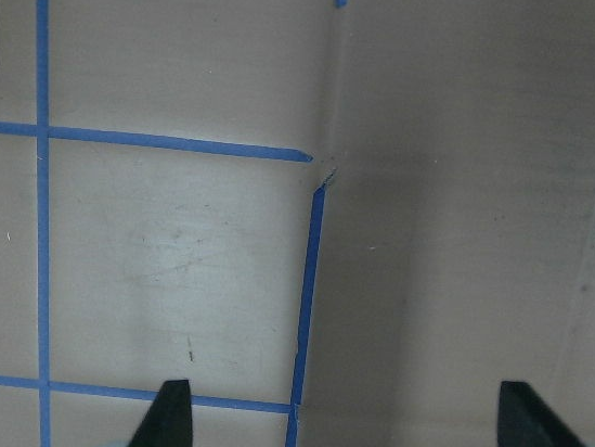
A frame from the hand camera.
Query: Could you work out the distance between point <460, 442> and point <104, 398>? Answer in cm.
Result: 33.9 cm.
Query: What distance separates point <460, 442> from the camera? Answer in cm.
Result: 47.5 cm.
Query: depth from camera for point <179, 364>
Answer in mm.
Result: 461 mm.
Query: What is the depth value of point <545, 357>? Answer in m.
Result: 0.460 m.
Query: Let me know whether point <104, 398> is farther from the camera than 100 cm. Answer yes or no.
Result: No.
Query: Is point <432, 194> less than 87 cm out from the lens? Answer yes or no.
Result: Yes.
